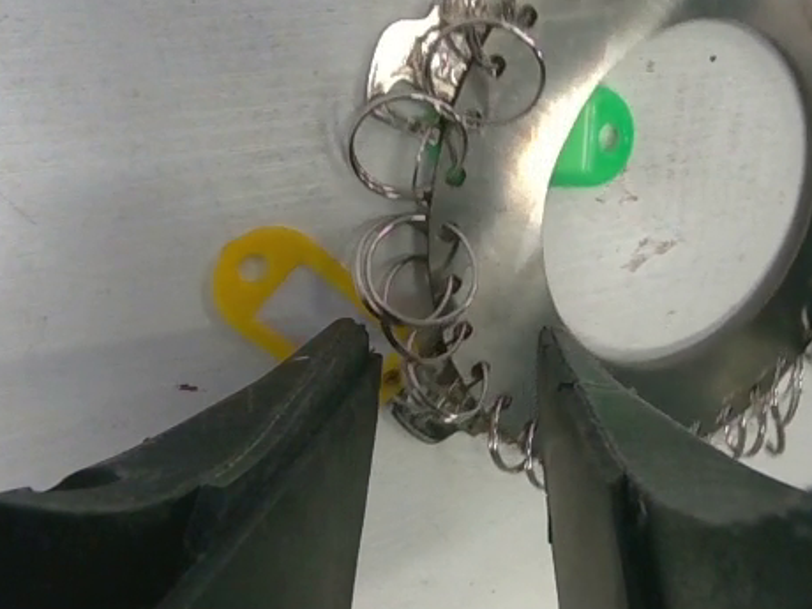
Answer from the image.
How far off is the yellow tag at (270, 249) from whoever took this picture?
The yellow tag at (270, 249) has a depth from the camera of 14.6 cm.
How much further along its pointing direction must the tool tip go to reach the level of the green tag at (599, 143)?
The green tag at (599, 143) lies ahead of the gripper tips, along the gripper axis, by 4.5 cm.
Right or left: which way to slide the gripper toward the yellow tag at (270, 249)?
To reach the yellow tag at (270, 249), the hand has to go left.
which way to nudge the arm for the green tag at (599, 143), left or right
The green tag at (599, 143) is positioned to the gripper's right.
